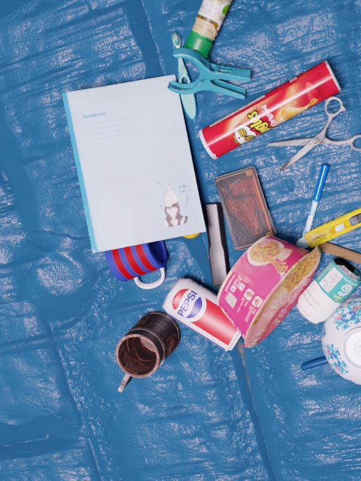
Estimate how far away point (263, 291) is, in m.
0.886
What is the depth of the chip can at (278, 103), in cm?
91.8
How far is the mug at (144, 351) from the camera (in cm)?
102.1
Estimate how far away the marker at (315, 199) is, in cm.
95.3
